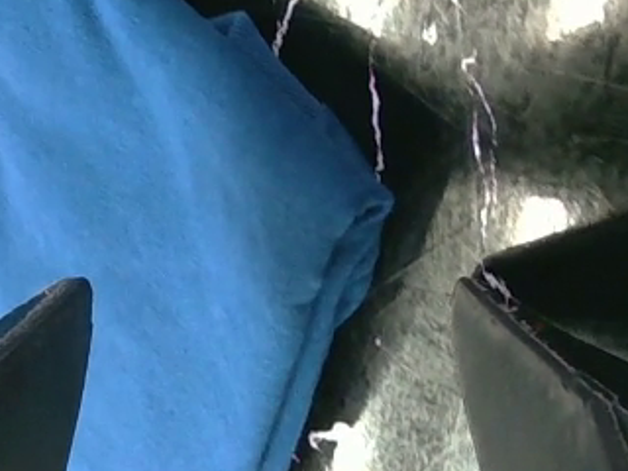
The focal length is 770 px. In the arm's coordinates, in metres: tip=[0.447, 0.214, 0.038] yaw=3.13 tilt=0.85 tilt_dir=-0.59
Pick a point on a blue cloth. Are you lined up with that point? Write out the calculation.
Blue cloth: at (77, 126)
Where the gripper would land, going straight down: (289, 283)
Error right in the image ≈ -0.073 m
Error up in the image ≈ 0.014 m
Image right, in the arm's axes = (cos(yaw), sin(yaw)) = (cos(3.13), sin(3.13)) = (-1.000, 0.012)
Image up, in the arm's axes = (-sin(yaw), cos(yaw)) = (-0.012, -1.000)
Move = error right × image right + error up × image up = -0.073 × (-1.000, 0.012) + 0.014 × (-0.012, -1.000) = (0.073, -0.015) m
Goal = tip + move = (0.447, 0.214) + (0.073, -0.015) = (0.520, 0.199) m
Distance to move = √(0.073² + (-0.015)²) = 0.075 m
Lined up (within 0.02 m)? 0.075 ≥ 0.02, so no
